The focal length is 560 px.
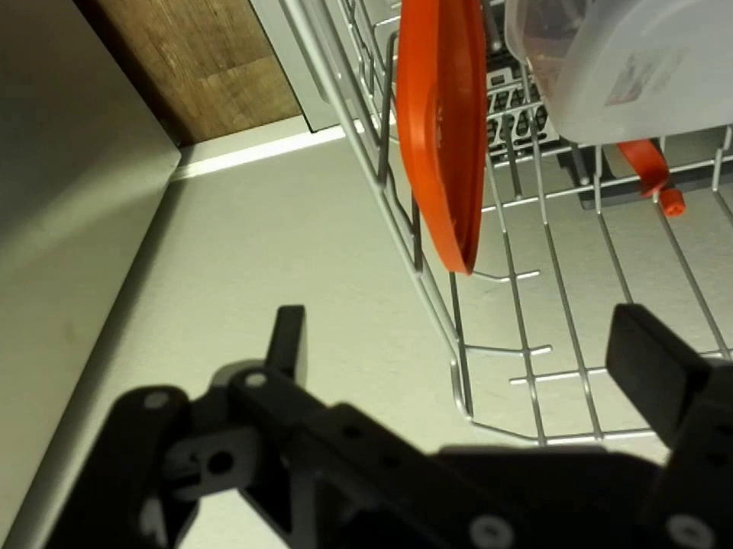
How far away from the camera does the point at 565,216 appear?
456mm

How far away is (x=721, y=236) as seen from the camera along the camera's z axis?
15.74 inches

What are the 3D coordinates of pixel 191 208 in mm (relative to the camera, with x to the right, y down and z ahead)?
(-284, -107, 903)

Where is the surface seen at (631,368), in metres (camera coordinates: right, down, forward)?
(0.069, 0.025, 0.148)

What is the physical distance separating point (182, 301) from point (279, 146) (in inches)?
12.09

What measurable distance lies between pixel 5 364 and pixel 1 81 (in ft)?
1.08

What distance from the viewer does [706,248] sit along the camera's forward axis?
1.306 feet

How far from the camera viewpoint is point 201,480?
0.11 m

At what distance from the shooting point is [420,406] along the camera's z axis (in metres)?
0.52

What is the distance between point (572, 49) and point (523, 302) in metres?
0.23

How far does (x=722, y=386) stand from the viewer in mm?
113

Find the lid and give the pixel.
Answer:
(430, 126)

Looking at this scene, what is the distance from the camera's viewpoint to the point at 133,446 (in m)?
0.09

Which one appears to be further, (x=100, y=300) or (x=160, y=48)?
(x=160, y=48)

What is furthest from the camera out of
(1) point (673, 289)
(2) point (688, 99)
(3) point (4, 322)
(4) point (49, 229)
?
(4) point (49, 229)

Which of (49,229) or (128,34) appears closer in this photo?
(49,229)

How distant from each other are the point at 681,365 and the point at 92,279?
0.74m

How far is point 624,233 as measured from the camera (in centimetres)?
42.8
